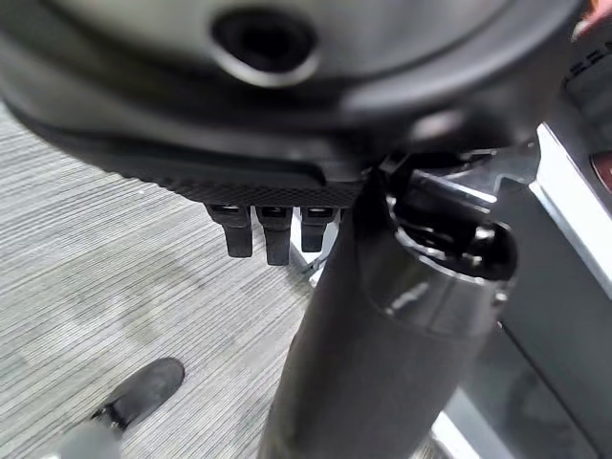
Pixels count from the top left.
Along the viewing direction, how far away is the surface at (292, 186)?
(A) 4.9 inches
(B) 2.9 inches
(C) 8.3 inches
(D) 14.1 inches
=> B
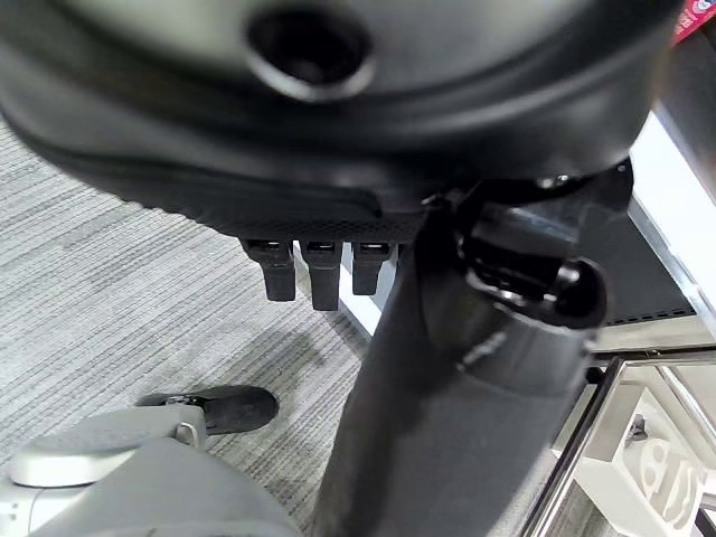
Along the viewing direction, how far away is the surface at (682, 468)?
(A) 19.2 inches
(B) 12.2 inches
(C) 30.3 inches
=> C
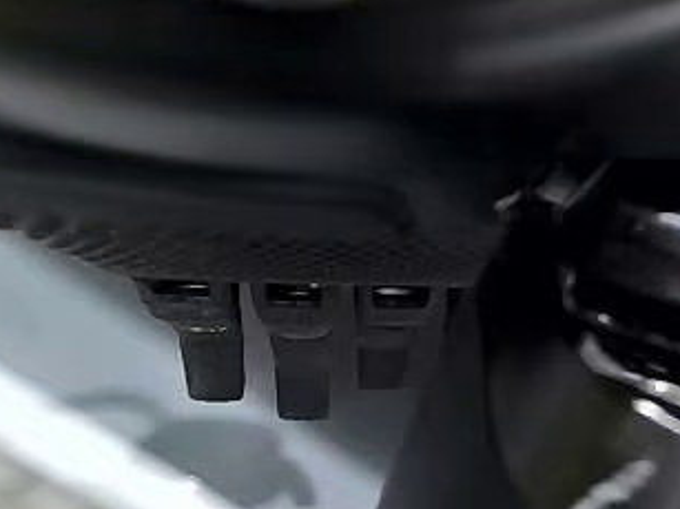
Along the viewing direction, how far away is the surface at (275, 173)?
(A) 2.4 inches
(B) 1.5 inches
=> A
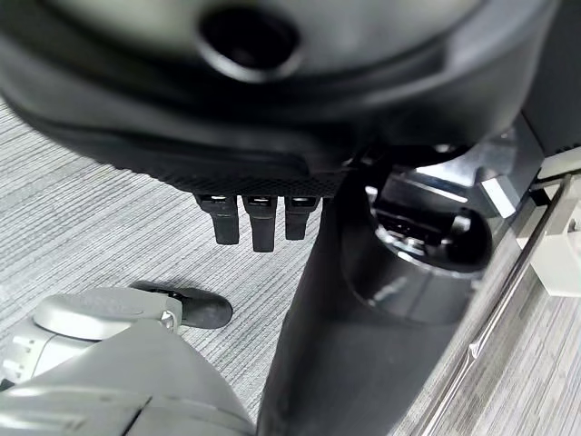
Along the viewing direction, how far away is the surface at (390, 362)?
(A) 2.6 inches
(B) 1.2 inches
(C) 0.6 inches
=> A
